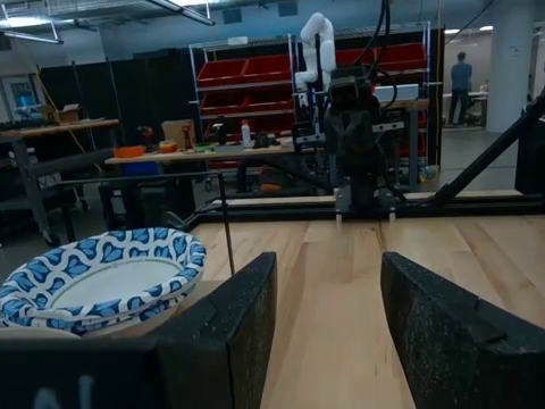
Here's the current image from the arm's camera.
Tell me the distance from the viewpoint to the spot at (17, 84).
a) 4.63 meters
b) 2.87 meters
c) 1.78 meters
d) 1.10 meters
a) 4.63 meters
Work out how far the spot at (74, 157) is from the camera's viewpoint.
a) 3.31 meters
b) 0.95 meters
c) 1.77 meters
a) 3.31 meters
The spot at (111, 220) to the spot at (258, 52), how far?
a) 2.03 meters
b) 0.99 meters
a) 2.03 meters
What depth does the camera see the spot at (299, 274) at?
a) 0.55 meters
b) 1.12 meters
a) 0.55 meters
